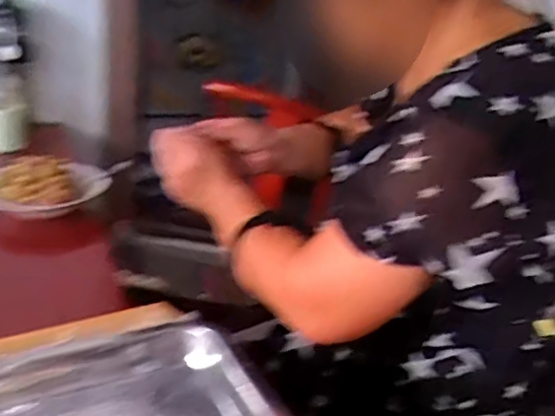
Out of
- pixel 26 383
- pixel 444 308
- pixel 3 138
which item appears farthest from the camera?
pixel 3 138

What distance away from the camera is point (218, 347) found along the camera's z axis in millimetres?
568

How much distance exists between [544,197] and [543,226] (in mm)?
29

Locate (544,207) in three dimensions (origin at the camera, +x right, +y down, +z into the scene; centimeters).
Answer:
(24.6, 0.0, 56.1)

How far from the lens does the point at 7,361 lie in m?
0.525

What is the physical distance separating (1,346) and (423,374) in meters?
0.449

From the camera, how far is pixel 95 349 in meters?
0.561

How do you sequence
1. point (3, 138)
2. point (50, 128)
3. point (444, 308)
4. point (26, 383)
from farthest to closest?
point (50, 128)
point (3, 138)
point (444, 308)
point (26, 383)

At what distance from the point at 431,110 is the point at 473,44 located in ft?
0.769

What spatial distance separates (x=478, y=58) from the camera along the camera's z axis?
55.8cm

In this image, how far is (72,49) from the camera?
1209 millimetres

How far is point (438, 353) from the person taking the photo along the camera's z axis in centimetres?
68.1

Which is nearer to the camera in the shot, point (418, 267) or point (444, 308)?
point (418, 267)

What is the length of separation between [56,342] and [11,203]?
0.316 m

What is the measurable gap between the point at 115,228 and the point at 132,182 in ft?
0.554

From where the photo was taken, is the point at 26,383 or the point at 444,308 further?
the point at 444,308

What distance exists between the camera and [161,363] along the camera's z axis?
1.836 ft

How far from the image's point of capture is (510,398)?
26.79 inches

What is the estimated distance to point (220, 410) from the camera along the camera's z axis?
514 millimetres

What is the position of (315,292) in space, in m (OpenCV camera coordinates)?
(0.037, 0.083, 0.588)

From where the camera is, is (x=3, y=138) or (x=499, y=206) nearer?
(x=499, y=206)

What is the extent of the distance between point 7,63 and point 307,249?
0.819 meters

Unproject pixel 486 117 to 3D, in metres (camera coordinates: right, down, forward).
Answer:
(0.181, -0.079, 0.525)
